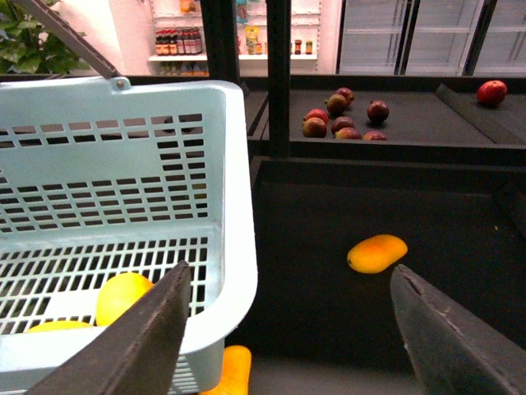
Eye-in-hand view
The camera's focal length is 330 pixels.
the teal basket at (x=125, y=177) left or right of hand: left
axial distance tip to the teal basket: 27 cm
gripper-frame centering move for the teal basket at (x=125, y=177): 17 cm left, 10 cm down
